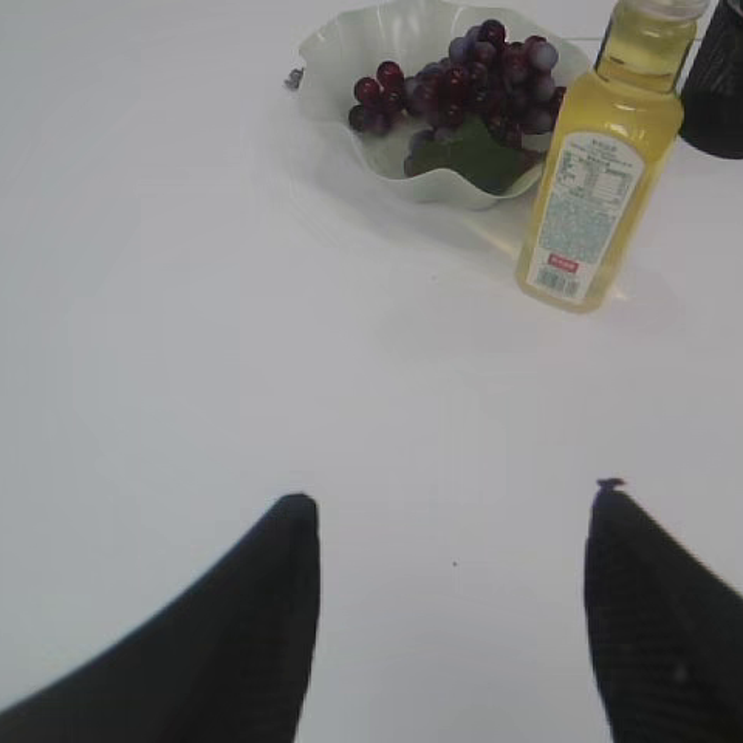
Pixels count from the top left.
<question>In the gripper's own coordinates, how far up or down is the bottle from its approach axis (cm)? Just the number. Count up as positive.</question>
<answer>4.0</answer>
<question>How far must I push the gripper forward so the fingertips line up with the bottle (cm)? Just the number.</question>
<answer>28.6</answer>
<question>Is the bottle located on the left relative to the gripper in this image? (Y/N)</question>
<answer>N.</answer>
